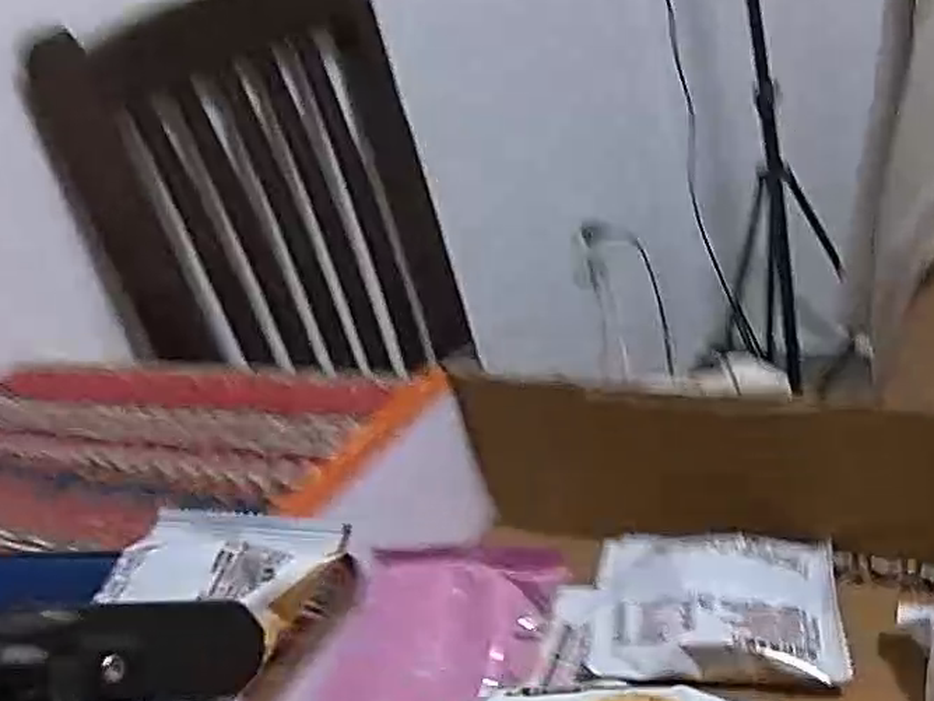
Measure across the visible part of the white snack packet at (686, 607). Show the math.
Actual size ≈ 7.5 cm
Endpoints: (598, 603), (841, 615)
Size in the image = √((841 - 598)² + (615 - 603)²) = 243 px
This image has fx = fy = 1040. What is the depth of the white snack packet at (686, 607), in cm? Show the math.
Distance = focal length × actual size / size in the image = 1040 × 7.5 / 243 = 32.1 cm
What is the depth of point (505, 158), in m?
1.183
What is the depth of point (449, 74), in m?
1.065
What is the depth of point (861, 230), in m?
1.004
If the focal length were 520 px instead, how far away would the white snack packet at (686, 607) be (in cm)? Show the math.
Distance = focal length × actual size / size in the image = 520 × 7.5 / 243 = 16.0 cm
